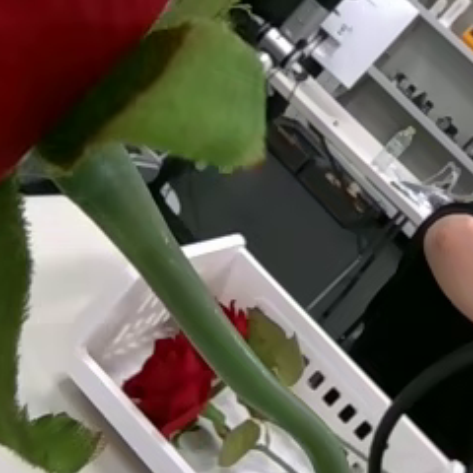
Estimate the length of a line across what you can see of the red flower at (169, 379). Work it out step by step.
Actual span ≈ 6.7 cm
Opposite edges: (148, 358), (201, 411)
Span in the image = √((201 − 148)² + (411 − 358)²) = 75 px
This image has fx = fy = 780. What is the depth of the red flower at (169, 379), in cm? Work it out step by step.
Distance from the camera = focal length × actual span ÷ span in the image = 780 × 6.7 ÷ 75 = 69.7 cm
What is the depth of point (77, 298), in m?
0.776
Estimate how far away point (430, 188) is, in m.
3.293
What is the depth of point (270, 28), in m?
2.242
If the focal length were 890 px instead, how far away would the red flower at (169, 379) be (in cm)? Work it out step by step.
Distance from the camera = focal length × actual span ÷ span in the image = 890 × 6.7 ÷ 75 = 79.5 cm
